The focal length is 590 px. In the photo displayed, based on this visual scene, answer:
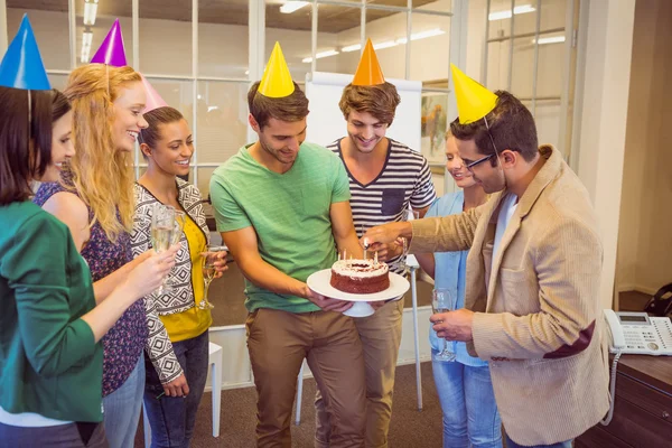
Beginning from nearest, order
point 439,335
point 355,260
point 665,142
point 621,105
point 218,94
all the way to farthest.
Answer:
point 439,335 < point 355,260 < point 218,94 < point 621,105 < point 665,142

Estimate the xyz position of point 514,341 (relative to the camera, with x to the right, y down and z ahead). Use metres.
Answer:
(0.45, 0.30, 1.51)

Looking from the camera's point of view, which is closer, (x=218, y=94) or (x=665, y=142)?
(x=218, y=94)

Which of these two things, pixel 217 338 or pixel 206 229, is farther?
pixel 217 338

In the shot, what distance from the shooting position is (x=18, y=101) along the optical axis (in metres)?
1.13

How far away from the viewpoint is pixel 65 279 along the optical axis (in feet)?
3.73

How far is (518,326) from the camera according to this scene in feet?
4.94

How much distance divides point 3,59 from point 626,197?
225 inches

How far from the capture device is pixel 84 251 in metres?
1.45

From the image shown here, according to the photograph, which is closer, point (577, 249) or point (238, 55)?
point (577, 249)

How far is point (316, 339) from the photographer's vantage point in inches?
78.7

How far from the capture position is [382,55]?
382cm

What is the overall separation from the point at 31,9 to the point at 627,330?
135 inches

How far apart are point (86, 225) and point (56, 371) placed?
0.39 metres

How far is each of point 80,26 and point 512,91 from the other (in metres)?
3.17

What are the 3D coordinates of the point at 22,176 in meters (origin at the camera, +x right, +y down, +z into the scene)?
(-0.59, -0.09, 1.12)

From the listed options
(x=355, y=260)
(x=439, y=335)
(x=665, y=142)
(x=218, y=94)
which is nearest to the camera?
(x=439, y=335)

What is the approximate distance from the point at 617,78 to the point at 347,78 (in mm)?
2055

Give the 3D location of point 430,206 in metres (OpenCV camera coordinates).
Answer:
(0.38, -0.07, 2.37)

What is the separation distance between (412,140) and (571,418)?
6.80 ft

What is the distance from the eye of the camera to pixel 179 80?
3342 millimetres

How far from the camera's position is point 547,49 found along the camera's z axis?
4.39 metres

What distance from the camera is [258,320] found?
2014 millimetres
